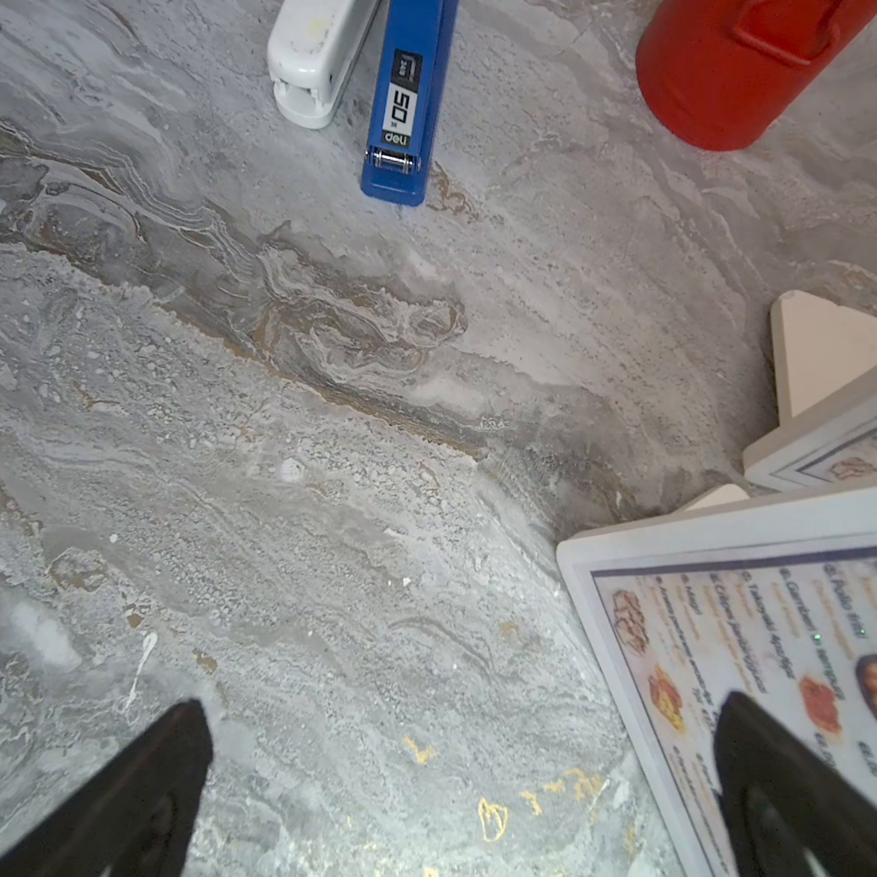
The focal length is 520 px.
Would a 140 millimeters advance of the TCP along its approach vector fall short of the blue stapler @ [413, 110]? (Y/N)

Y.

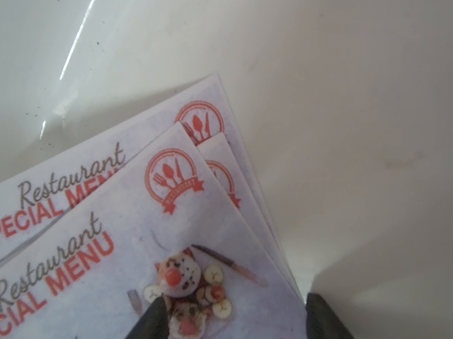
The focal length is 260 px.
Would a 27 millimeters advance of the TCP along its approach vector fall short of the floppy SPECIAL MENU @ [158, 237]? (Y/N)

N.

